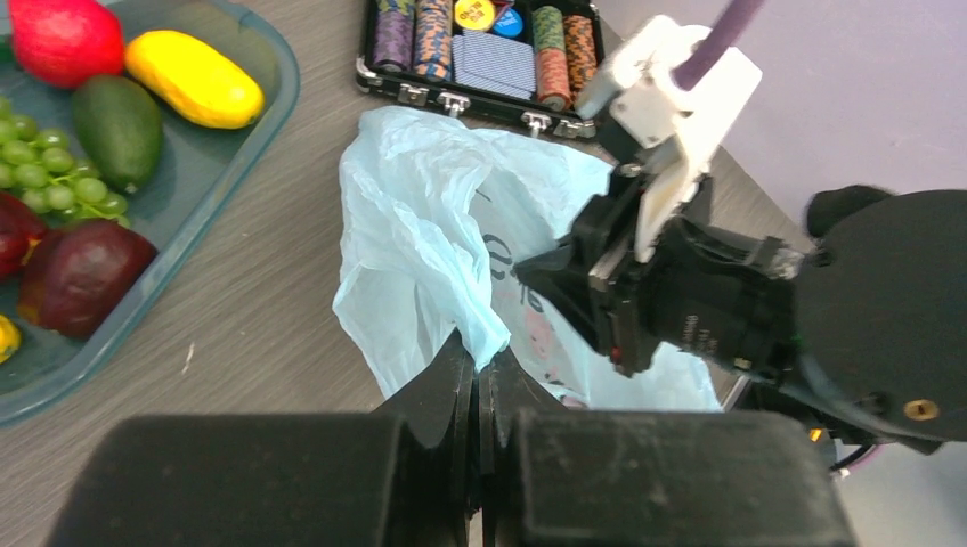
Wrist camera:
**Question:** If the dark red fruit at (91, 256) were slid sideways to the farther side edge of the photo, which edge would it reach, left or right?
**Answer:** right

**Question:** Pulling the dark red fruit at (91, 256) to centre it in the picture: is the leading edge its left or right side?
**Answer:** right

